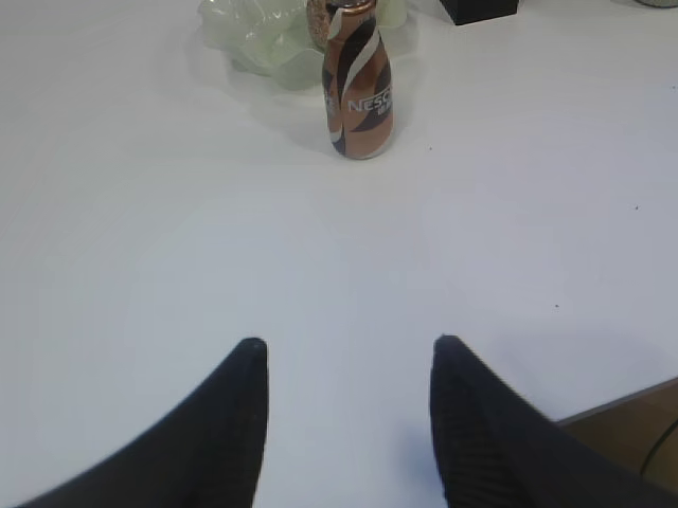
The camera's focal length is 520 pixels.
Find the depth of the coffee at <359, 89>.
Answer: 16.2 in
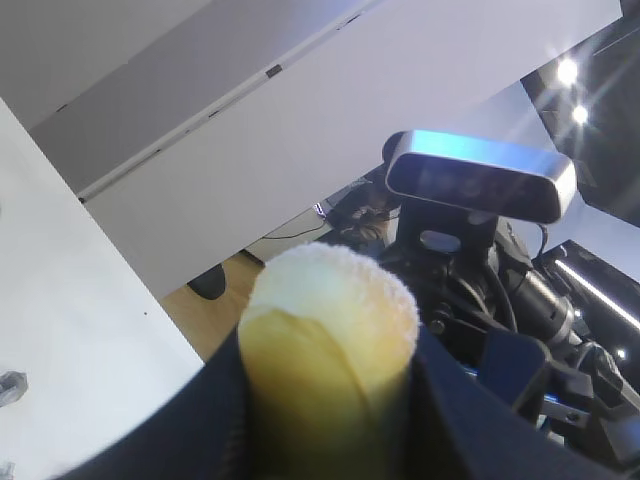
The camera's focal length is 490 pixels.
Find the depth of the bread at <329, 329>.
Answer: 3.4 in
